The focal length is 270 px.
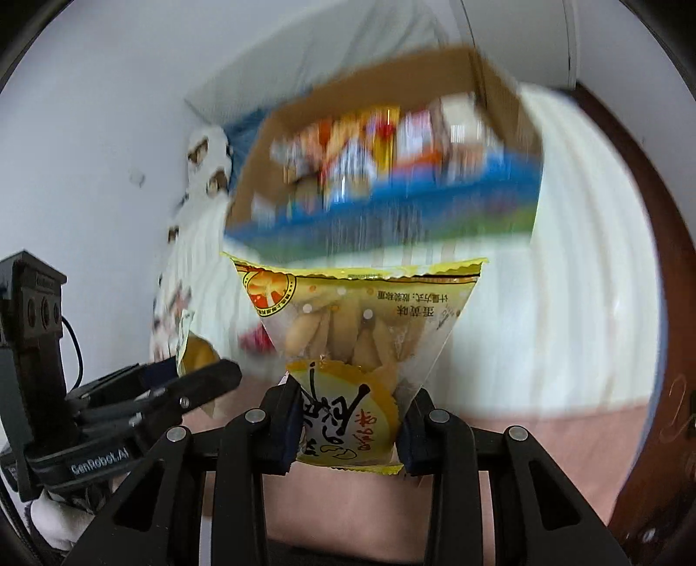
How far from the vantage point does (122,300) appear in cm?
83.0

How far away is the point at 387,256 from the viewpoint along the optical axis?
290 mm

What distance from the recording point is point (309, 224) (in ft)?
0.835

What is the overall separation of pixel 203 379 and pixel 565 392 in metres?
0.267

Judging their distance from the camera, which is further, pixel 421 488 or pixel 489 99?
pixel 489 99

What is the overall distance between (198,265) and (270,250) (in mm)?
227

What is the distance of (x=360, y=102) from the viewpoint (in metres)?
0.329

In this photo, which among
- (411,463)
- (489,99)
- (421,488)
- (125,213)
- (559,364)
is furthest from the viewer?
(125,213)

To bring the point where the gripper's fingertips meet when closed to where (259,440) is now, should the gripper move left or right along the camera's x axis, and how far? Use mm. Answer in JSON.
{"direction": "left", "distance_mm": 26}

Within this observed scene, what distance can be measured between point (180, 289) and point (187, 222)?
0.817 m

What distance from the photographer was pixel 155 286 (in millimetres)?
1008

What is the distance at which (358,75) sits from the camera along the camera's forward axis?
11.24 inches

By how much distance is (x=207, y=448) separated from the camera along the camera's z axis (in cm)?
6.2

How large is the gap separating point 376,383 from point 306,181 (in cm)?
37.2

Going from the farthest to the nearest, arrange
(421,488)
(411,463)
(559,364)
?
(421,488)
(559,364)
(411,463)

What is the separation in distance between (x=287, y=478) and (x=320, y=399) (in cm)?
29.0

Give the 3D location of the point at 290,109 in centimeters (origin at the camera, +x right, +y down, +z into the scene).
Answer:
(-8.8, -29.6, 34.7)

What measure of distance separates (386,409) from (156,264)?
1315 millimetres

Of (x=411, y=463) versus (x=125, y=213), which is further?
(x=125, y=213)

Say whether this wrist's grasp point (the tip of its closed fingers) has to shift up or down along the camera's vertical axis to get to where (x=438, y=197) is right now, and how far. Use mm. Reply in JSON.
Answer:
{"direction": "up", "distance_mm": 114}

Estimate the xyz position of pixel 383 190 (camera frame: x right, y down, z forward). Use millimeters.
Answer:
(29, -81, 196)

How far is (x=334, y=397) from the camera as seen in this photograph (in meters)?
0.078

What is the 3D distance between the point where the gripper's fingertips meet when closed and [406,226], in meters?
0.162

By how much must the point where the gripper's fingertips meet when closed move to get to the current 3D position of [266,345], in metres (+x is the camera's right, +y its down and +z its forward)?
(-0.105, 0.029, 0.207)

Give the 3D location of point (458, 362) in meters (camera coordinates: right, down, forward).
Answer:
(0.104, 0.062, 0.229)

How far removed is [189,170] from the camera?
1.181 m

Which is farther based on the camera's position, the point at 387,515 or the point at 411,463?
the point at 387,515
